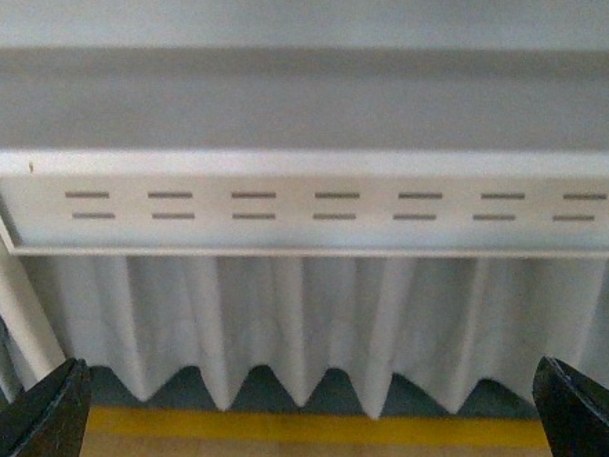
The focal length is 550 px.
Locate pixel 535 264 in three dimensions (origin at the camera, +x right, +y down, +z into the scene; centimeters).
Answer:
(29.8, 4.7, 74.3)

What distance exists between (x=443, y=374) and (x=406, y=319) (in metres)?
0.10

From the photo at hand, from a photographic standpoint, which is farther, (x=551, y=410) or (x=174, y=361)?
(x=174, y=361)

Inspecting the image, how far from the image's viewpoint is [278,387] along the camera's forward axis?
79.7cm

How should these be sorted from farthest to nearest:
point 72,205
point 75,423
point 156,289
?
point 156,289 → point 72,205 → point 75,423

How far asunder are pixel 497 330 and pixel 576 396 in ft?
2.35

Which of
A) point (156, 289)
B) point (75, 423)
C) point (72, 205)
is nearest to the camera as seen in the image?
point (75, 423)

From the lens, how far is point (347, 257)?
71.8 cm

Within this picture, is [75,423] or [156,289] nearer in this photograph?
[75,423]

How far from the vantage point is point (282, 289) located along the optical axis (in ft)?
2.36

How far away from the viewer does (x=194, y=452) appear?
28.87 inches

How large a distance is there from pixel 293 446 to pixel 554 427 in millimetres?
712

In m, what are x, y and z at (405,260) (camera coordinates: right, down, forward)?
(0.125, 0.040, 0.709)

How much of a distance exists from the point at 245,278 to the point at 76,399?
0.64 m

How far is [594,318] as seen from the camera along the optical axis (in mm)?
730

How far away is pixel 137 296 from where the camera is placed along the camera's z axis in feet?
2.36

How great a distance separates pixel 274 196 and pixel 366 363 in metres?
0.34

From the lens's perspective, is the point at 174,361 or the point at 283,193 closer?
the point at 283,193

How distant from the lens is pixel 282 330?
0.74 meters

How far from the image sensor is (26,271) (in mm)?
666

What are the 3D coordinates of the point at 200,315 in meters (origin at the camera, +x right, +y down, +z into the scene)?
(-0.138, 0.115, 0.719)

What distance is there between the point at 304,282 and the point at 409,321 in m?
0.15

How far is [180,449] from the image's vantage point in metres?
0.73
